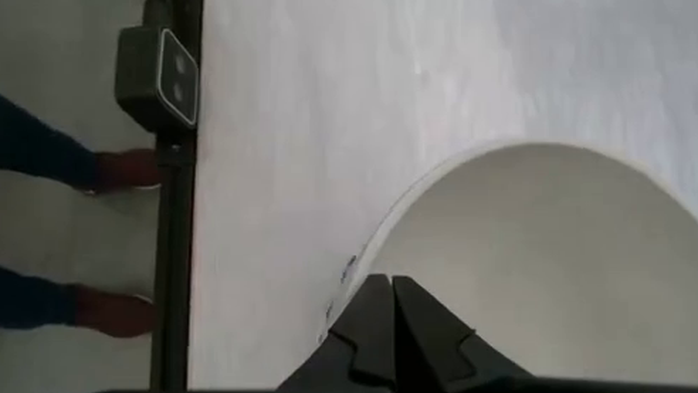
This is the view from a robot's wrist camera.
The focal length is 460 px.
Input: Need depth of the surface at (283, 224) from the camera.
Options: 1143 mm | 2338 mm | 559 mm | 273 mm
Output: 273 mm
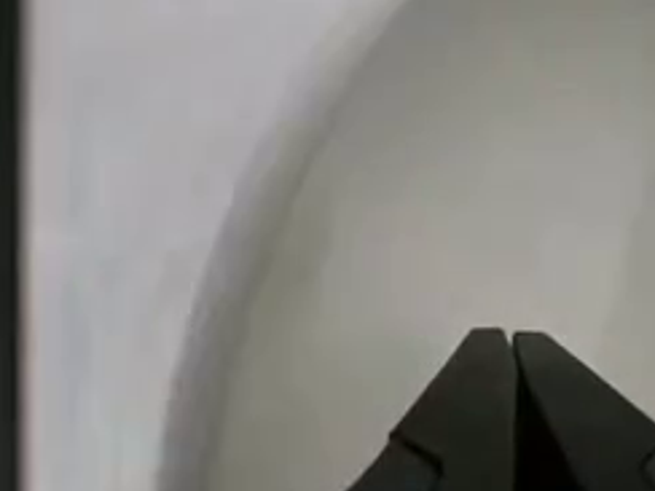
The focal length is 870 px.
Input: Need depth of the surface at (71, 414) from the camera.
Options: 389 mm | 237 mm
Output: 237 mm
